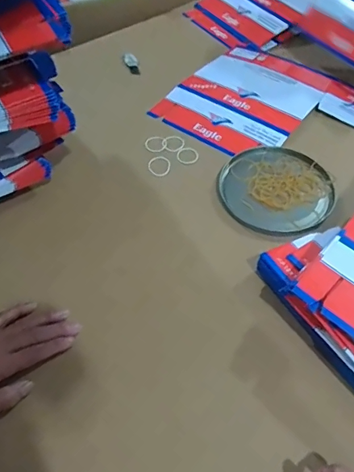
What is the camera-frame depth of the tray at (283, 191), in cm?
65.3
